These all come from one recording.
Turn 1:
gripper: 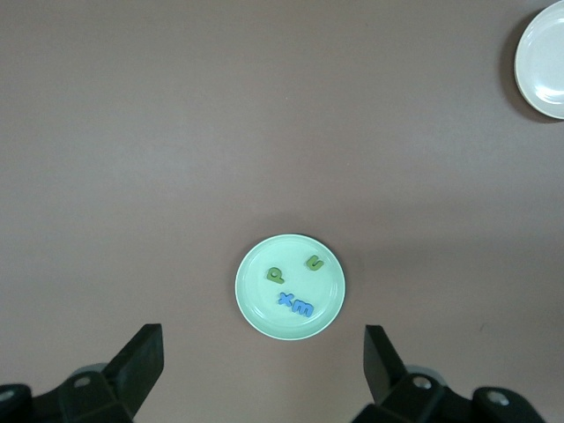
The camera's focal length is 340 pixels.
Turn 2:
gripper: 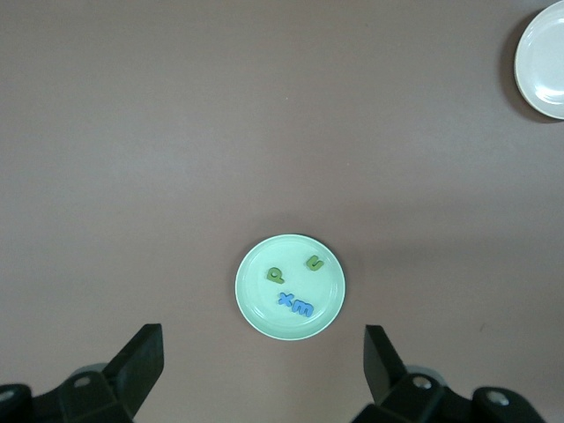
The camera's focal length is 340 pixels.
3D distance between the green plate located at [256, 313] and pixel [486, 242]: 45.2 centimeters
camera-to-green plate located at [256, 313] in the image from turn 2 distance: 64.3 centimeters
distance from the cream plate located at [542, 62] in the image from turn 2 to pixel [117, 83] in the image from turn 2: 74.8 centimeters
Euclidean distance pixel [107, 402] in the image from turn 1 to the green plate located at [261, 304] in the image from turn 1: 56.6 centimeters
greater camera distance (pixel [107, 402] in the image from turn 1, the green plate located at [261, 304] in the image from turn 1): the green plate located at [261, 304] in the image from turn 1
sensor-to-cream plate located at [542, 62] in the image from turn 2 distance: 59.1 centimeters
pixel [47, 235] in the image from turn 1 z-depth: 63.6 centimeters
